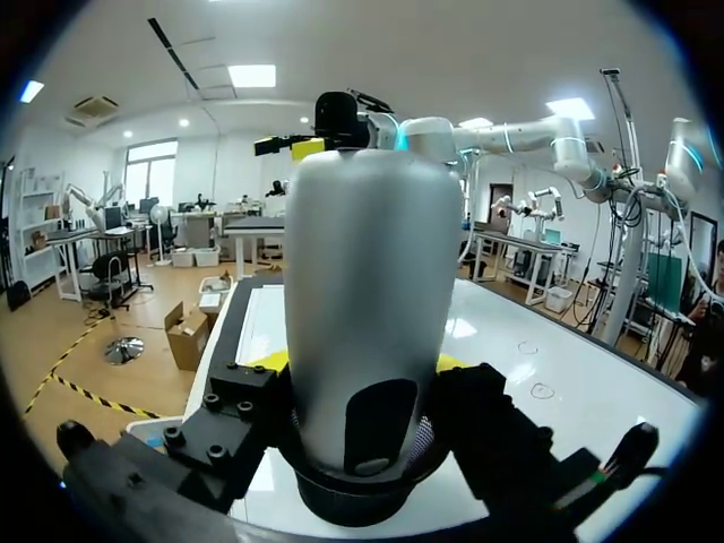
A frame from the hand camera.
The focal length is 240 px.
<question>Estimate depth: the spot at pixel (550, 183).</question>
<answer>414 cm</answer>
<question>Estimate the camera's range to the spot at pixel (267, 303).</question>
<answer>42 cm</answer>
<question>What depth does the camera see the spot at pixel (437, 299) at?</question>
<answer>7 cm</answer>
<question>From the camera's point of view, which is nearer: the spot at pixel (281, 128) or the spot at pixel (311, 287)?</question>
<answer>the spot at pixel (311, 287)</answer>
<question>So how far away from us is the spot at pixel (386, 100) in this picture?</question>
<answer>299 cm</answer>
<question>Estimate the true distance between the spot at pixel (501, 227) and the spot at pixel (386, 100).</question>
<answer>439 cm</answer>
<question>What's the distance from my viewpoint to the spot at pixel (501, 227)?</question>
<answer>546 cm</answer>
